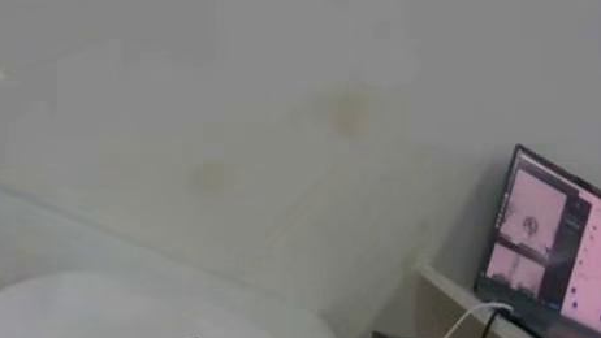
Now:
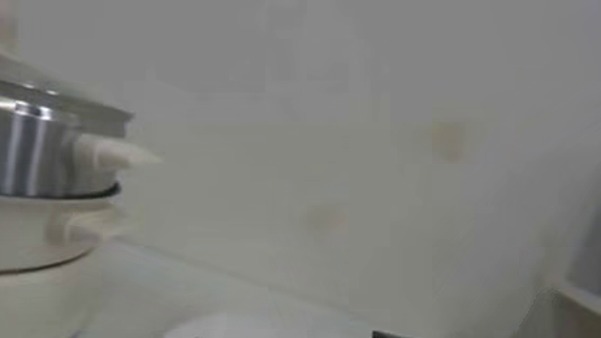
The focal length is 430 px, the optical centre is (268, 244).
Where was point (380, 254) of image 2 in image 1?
[265, 223]
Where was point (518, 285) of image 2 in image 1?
[389, 266]
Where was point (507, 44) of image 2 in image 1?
[411, 30]
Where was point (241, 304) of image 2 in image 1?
[108, 263]
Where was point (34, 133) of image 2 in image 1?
out of view
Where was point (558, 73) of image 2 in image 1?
[451, 69]
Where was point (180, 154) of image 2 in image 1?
[50, 82]
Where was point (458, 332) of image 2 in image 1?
[331, 307]
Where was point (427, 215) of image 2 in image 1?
[315, 189]
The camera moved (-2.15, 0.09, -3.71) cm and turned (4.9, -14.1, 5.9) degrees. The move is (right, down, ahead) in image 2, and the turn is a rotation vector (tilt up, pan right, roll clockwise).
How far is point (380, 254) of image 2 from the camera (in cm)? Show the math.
Same point in image 1: (265, 223)
Lens distortion: small
Corrected for the turn = (265, 223) rotated by (-4.9, 14.1, -5.9) degrees = (372, 255)
Shift in x = 372 - 380 = -8 px, too small to triangulate
Depth: about 71.4 cm
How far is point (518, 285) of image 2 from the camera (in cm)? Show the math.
Same point in image 1: (389, 266)
Lens distortion: small
Corrected for the turn = (389, 266) rotated by (-4.9, 14.1, -5.9) degrees = (520, 288)
Shift in y = 288 - 285 = 3 px, too small to triangulate
Depth: about 71.1 cm
